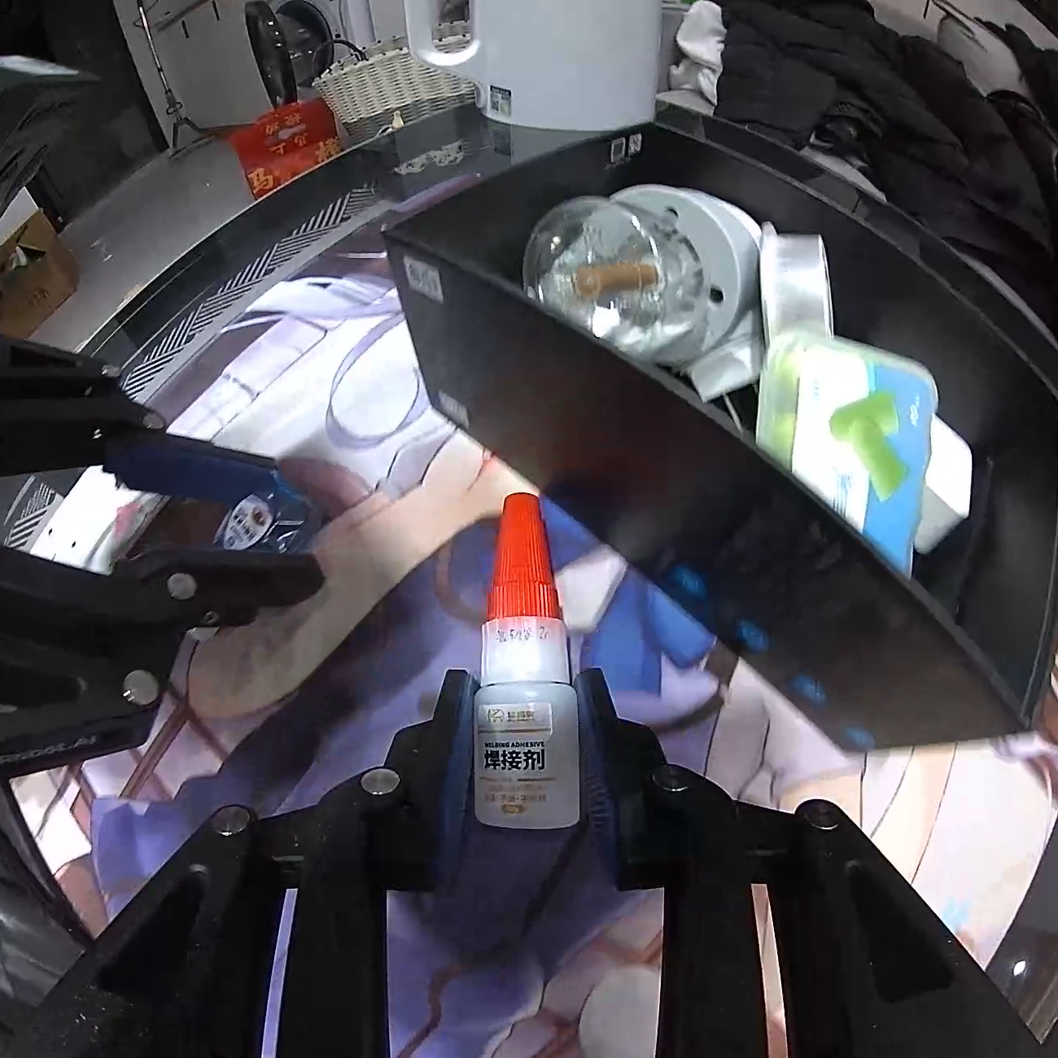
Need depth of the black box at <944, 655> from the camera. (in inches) 2.4 in
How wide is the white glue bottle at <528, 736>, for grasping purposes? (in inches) 0.8 in
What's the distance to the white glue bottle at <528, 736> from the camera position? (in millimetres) 106 mm
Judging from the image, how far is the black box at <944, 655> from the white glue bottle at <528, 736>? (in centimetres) 8.6 cm
